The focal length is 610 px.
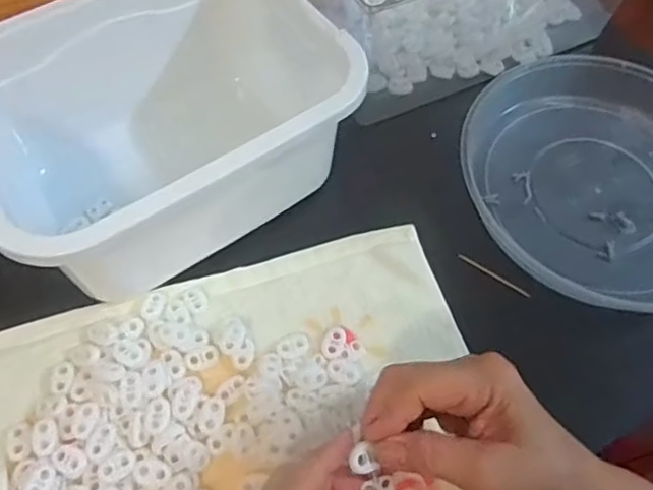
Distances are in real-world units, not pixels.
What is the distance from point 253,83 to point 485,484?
38.3 centimetres

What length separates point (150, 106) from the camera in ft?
1.674

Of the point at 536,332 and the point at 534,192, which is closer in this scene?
the point at 534,192

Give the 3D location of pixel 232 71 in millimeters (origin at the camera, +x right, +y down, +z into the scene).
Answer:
(-83, -154, 530)

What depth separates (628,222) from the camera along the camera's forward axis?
47.8 centimetres

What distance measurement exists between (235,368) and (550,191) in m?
0.287

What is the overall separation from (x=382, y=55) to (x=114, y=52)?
231 mm

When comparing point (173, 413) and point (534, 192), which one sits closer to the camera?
point (173, 413)

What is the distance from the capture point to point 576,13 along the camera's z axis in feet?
1.931

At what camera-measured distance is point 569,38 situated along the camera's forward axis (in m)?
0.577

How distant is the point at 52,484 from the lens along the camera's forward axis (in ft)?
1.215

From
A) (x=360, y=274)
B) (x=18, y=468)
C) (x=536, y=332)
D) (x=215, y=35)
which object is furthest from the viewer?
(x=536, y=332)

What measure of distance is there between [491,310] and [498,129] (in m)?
0.191

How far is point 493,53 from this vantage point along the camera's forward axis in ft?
1.827

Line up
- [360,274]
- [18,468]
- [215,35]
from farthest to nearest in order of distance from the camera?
[215,35] → [360,274] → [18,468]

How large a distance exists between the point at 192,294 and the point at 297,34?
20.6 centimetres

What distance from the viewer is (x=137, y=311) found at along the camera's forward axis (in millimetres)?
428

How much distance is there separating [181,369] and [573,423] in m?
0.391

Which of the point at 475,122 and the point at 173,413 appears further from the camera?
the point at 475,122

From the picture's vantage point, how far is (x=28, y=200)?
0.476 metres

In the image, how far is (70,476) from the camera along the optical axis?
37.5cm

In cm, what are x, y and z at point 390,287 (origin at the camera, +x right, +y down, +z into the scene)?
(4.7, 3.0, 44.3)

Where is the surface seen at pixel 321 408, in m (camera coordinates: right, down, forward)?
(-0.003, 0.104, 0.397)
